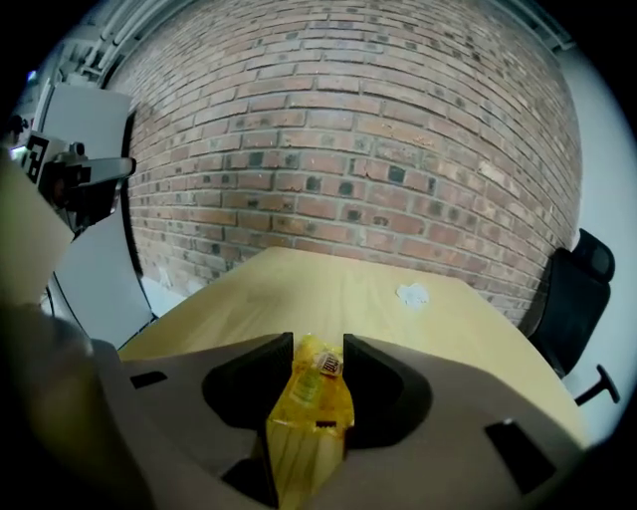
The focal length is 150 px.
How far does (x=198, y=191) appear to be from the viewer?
1.369ft

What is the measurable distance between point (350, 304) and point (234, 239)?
1.401 ft

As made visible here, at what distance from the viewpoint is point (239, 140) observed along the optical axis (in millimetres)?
343

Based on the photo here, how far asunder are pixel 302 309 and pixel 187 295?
0.787 meters

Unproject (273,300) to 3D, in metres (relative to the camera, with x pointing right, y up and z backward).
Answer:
(-0.067, -0.061, -0.216)

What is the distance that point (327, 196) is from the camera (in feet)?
1.225

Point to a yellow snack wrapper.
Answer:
(314, 398)

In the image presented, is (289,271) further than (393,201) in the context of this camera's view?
No

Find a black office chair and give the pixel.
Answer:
(572, 288)

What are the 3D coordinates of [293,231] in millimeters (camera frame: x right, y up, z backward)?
(-72, 79, -421)

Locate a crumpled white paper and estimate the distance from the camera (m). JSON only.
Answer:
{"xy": [412, 294], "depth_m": 0.248}

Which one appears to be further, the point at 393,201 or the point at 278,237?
the point at 278,237

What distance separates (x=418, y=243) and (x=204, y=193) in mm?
694

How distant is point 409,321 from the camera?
0.200 metres

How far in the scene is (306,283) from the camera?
0.271 m

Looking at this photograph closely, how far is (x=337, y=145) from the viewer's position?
1.056ft

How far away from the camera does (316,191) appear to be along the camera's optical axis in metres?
0.373

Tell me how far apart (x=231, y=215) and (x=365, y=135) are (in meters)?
0.447

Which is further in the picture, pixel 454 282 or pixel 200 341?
pixel 454 282

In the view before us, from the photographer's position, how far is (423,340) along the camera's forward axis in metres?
0.166
